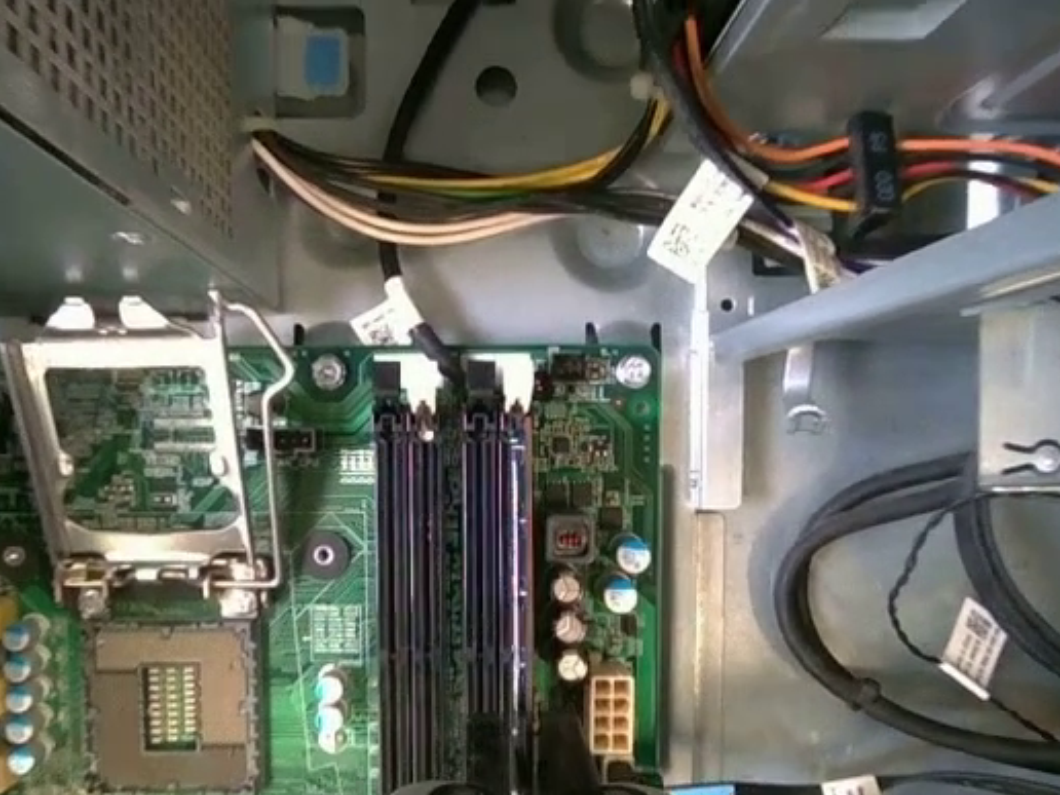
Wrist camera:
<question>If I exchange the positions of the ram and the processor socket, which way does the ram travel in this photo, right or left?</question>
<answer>left</answer>
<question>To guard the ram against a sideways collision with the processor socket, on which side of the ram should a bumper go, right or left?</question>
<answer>left</answer>
